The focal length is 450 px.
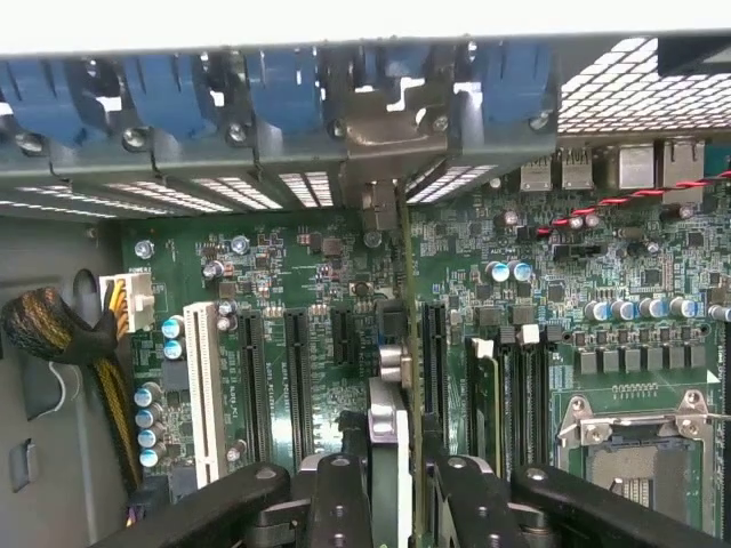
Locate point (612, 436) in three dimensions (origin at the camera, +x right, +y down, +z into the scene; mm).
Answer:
(118, 74, 211)

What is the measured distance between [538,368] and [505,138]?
0.141m

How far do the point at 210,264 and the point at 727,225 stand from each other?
0.782 ft

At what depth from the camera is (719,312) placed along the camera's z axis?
0.678 feet

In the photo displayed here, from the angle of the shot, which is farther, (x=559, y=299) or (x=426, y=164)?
(x=559, y=299)

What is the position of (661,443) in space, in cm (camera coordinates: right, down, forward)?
(14.2, 7.8, 21.2)

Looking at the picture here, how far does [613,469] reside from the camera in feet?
0.695

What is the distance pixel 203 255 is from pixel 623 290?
193 millimetres

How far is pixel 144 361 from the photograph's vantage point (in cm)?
20.1

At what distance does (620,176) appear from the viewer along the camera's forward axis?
0.178m

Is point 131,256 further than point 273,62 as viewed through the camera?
Yes

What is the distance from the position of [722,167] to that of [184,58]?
231 millimetres

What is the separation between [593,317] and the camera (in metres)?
0.204

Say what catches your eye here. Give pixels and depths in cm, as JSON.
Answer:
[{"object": "empty silver processor socket", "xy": [640, 440], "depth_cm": 21.1}, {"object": "green motherboard", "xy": [308, 287], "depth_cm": 20.2}]

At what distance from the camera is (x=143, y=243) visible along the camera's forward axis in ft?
0.647

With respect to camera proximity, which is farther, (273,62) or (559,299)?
(559,299)

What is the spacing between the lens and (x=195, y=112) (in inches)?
3.12

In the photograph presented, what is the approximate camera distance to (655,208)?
0.205 metres
